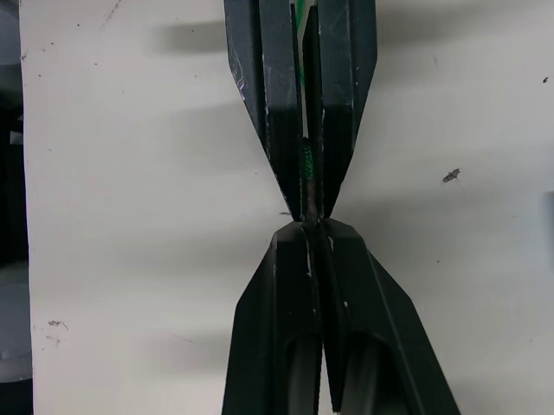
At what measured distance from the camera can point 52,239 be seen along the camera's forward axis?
130mm

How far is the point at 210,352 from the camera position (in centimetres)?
11.8

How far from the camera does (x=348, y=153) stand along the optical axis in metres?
0.08

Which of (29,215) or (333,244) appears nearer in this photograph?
(333,244)

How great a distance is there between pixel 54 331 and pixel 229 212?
0.261 feet

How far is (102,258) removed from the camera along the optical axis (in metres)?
0.13

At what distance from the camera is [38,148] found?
13.6cm

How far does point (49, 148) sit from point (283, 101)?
0.368 ft

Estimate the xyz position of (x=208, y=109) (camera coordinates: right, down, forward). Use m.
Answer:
(-0.027, -0.037, 0.131)

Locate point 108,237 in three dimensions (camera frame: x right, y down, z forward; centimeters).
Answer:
(-6.4, 1.2, 12.8)

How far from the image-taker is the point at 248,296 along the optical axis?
0.07 m

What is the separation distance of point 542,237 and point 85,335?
0.550 feet

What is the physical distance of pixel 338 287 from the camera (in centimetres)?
6.5

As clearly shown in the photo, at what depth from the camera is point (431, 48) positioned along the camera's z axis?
122 mm

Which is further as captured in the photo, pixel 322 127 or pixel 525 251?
pixel 525 251

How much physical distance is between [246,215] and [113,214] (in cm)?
5.2

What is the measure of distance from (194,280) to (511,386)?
0.365 ft

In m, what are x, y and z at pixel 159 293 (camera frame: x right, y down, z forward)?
(-0.043, 0.032, 0.123)

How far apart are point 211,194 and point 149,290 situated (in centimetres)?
4.2

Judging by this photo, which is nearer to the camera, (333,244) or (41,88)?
(333,244)

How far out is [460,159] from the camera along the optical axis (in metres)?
0.12
